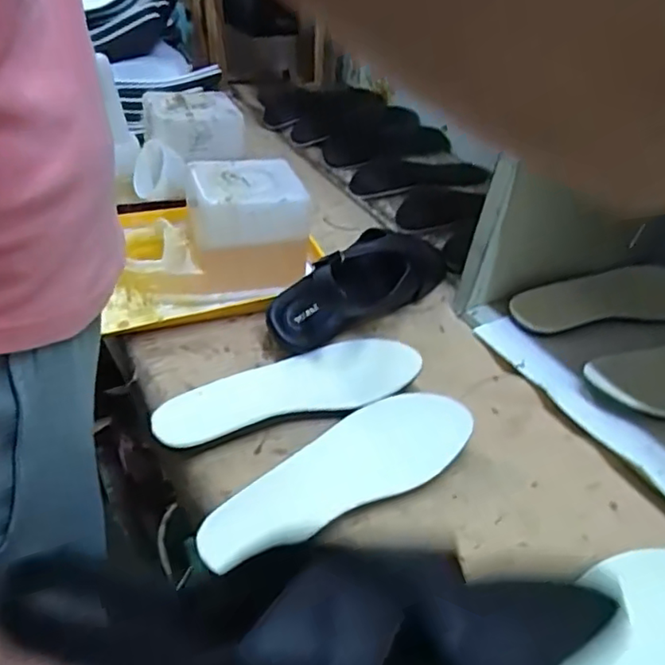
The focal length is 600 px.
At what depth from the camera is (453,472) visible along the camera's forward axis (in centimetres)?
49.8

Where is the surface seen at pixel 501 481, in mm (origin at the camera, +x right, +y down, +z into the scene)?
(142, 125, 499)

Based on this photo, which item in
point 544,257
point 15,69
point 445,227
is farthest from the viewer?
point 445,227

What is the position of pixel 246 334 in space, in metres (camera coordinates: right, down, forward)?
(-0.087, 0.002, 0.606)

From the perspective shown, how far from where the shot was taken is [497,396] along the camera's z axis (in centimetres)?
57.9

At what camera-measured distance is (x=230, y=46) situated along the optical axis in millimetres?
1286

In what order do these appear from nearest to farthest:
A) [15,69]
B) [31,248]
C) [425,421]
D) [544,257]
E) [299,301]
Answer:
[15,69] → [31,248] → [425,421] → [299,301] → [544,257]

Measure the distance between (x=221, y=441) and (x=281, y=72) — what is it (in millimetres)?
978

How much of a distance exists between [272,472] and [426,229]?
0.460 meters

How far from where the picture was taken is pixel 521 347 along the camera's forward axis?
0.615 metres

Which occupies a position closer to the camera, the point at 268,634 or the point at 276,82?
the point at 268,634

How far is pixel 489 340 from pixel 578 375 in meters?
0.093

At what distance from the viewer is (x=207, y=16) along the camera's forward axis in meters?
1.065

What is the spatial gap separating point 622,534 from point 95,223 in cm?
44.8

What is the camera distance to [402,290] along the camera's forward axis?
2.011 feet

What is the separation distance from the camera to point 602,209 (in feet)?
2.391

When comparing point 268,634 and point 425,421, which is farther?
point 425,421

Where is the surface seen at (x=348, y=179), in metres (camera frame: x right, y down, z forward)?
(0.024, -0.232, 0.902)

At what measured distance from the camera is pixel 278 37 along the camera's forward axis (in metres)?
1.213

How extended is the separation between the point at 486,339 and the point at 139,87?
64.6 cm

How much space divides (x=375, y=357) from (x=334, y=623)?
360 mm

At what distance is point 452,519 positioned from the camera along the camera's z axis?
1.526ft

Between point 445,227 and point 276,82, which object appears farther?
point 276,82
